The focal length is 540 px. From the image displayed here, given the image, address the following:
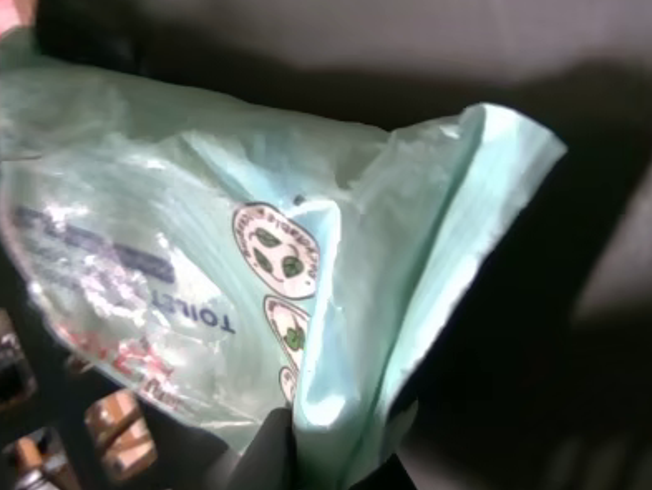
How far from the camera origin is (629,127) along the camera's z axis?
2.41 inches

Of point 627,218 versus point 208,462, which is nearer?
point 627,218

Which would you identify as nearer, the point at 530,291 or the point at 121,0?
the point at 530,291

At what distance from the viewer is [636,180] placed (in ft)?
0.21

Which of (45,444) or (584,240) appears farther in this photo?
(45,444)

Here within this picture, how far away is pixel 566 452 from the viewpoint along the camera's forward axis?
3.26 inches

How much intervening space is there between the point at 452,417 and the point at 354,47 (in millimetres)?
65

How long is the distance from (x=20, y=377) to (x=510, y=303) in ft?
0.39

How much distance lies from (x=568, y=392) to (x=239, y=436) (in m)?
0.07

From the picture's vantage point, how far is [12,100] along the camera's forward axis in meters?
0.12

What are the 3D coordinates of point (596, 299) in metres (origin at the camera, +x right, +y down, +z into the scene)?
(0.035, 0.007, 0.071)

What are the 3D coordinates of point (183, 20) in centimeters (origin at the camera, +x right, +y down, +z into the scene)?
(-2.8, -4.4, 10.5)

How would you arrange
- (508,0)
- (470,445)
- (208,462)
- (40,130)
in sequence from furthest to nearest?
(208,462) → (40,130) → (470,445) → (508,0)

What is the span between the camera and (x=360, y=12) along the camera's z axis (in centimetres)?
7.9

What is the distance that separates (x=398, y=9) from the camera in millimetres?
75

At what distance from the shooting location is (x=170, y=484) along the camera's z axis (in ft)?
0.51

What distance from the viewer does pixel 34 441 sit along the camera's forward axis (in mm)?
133

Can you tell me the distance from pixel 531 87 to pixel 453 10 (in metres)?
0.01

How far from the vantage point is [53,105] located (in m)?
0.12

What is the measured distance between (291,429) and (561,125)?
0.06 meters

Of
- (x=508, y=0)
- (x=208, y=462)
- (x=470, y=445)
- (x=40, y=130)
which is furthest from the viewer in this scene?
(x=208, y=462)

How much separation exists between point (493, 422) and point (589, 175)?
0.04 metres

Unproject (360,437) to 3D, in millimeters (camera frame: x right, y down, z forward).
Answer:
(5, 27, 76)
